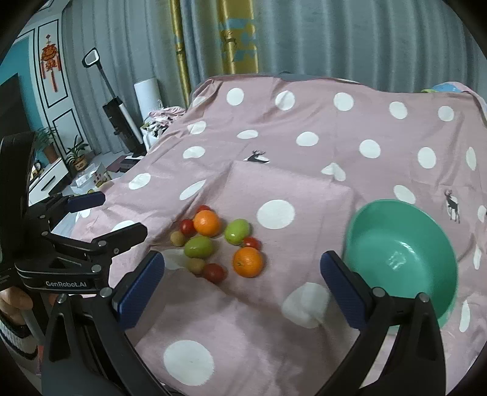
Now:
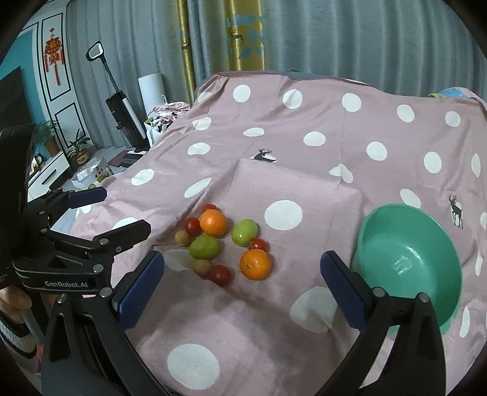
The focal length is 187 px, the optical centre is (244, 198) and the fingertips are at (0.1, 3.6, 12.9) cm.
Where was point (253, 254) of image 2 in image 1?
[245, 252]
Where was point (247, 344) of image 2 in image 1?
[242, 341]
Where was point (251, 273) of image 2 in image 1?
[243, 270]
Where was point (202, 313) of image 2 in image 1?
[197, 310]
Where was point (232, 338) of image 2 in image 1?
[226, 335]
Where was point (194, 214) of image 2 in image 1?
[188, 215]
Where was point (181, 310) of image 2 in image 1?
[177, 308]
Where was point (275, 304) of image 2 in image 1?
[268, 301]
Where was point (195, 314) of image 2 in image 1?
[190, 312]
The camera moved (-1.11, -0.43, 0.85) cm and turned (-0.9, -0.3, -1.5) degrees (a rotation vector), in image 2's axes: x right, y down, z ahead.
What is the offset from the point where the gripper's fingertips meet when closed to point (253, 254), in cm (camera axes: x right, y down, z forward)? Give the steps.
Same point in image 1: (245, 252)
Lens distortion: small
Without the rotation = (245, 252) rotated by (0.9, 0.3, 1.5) degrees = (245, 249)
Shift in x = 245 - 253 = -8 px, too small to triangulate
Estimated depth: about 23.7 cm
Right of the camera = (x - centre x) * depth / focal length = (253 - 244) * 23.7 / 187 = 1.1 cm
Down from the camera = (y - centre y) * depth / focal length = (254 - 198) * 23.7 / 187 = 7.1 cm
Offset = (right, down, depth) - fingertips = (1.1, 7.1, 23.7) - (0.1, 3.6, 12.9) = (1.0, 3.5, 10.8) cm
Between the fingers? no
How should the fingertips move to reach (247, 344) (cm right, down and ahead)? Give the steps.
Same point in image 1: (242, 341)
Lens distortion: too large to triangulate
Estimated depth: about 16.6 cm
Right of the camera: about 0.3 cm
Down from the camera: about 16.6 cm
Offset = (right, down, depth) - fingertips = (0.3, 16.6, 16.6) - (0.1, 3.6, 12.9) = (0.2, 13.0, 3.7) cm
Between the fingers? no
